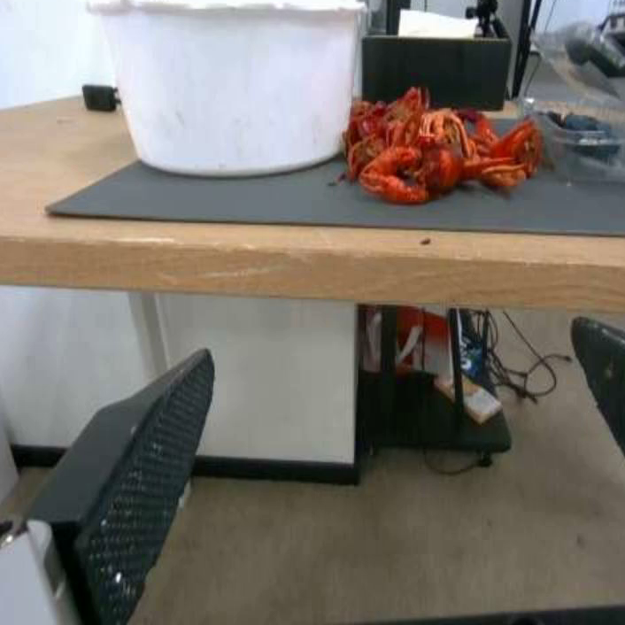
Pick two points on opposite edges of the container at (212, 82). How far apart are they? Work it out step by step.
True size ≈ 18.1 cm
Endpoints: (118, 82), (352, 82)
Size in the image = 352 - 118 = 234 px
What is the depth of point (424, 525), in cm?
106.8
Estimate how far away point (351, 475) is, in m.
1.14
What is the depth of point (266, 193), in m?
0.30
